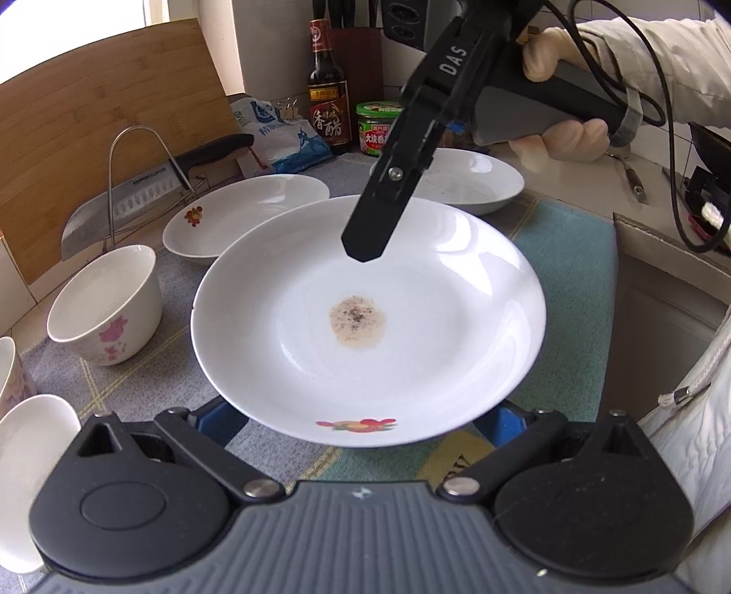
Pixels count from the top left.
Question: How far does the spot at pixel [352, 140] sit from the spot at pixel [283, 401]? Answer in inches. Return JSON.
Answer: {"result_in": 21.0}

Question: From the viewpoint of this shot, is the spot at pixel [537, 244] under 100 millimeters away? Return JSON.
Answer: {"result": false}

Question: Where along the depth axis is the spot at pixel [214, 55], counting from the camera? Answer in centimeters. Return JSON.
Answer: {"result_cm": 43.7}

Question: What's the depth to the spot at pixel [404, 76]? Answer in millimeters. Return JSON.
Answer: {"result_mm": 541}

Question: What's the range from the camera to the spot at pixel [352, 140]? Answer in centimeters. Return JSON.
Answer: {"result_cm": 55.0}

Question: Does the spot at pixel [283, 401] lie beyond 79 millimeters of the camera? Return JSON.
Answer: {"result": true}

